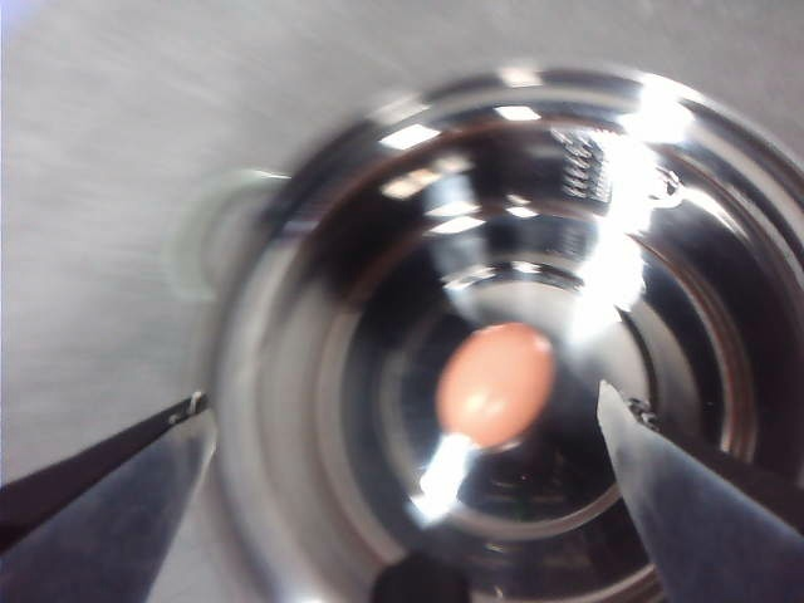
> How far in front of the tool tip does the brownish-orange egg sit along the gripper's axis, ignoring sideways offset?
~9.1 cm
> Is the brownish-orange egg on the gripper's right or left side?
right
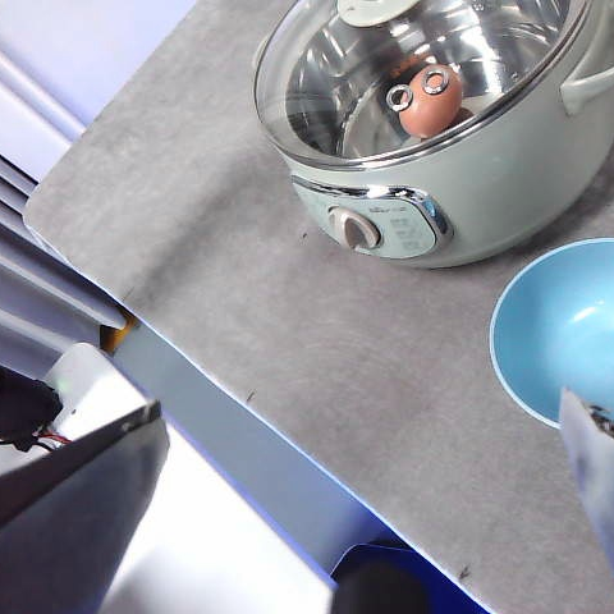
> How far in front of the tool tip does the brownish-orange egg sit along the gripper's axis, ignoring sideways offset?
~32.8 cm
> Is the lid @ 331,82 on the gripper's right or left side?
left
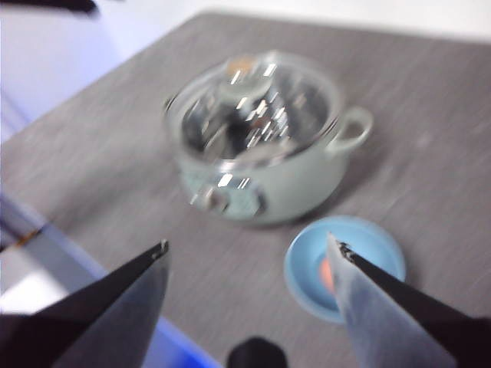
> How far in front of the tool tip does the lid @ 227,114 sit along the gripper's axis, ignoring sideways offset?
~43.2 cm
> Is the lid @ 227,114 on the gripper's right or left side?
left
